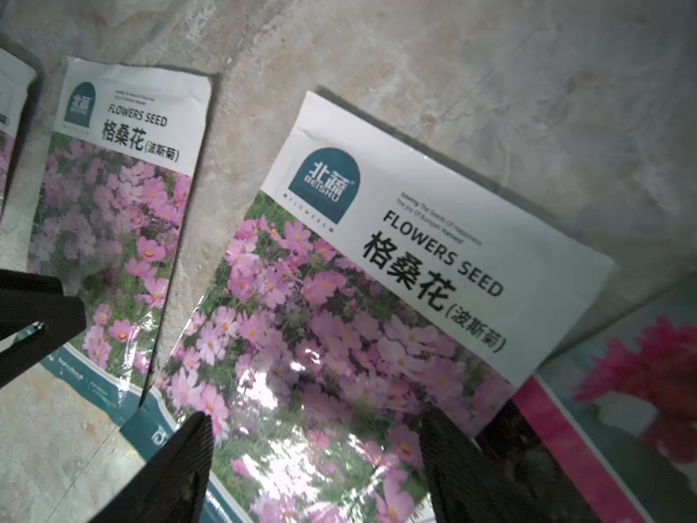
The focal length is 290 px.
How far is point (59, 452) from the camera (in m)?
0.177
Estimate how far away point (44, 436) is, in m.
0.182
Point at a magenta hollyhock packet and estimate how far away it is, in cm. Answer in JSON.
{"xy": [132, 113], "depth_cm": 15.2}
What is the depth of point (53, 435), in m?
0.179
